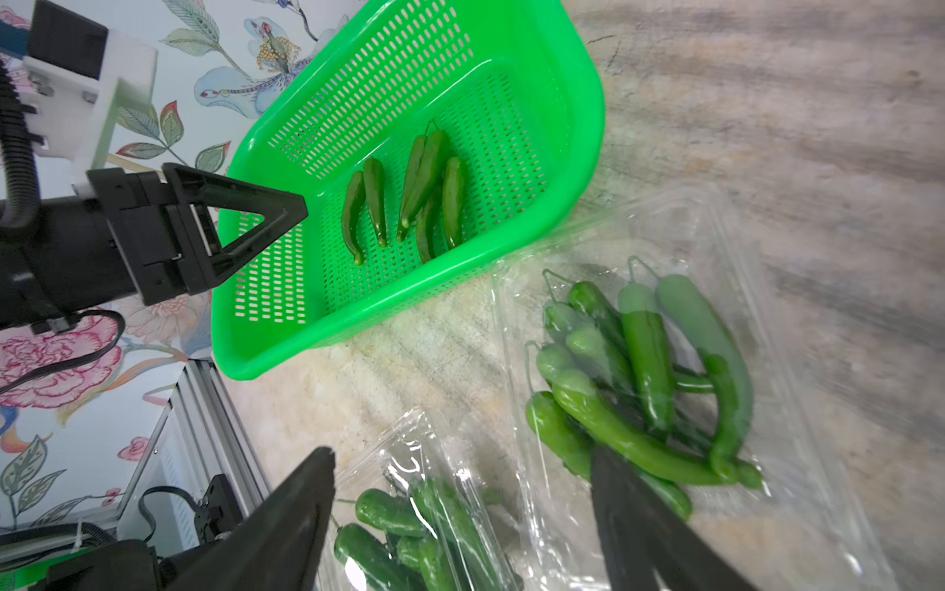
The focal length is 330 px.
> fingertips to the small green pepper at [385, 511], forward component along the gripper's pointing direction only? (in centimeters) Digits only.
7.3
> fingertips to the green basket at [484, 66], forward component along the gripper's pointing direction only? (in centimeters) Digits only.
32.2
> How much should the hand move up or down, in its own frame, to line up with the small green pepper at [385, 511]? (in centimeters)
14.1 down
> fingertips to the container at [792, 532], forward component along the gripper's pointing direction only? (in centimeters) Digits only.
3.5
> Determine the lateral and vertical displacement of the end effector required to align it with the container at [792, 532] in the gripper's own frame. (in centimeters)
16.5 to the right, 9.0 down
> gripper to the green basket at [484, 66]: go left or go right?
right
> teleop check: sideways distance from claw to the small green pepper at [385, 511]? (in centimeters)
5.2 to the left
